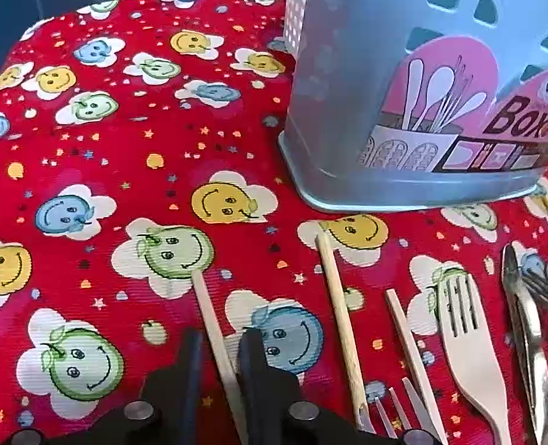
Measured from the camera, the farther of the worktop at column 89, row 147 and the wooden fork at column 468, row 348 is the worktop.
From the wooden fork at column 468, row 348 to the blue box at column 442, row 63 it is 10.7 cm.
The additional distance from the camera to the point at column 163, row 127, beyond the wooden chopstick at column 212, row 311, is 6.9 cm.
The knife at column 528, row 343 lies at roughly 13.0 cm from the camera.
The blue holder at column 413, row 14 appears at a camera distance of 9.8 cm.
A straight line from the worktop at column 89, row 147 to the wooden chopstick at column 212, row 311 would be 11.5 cm long.
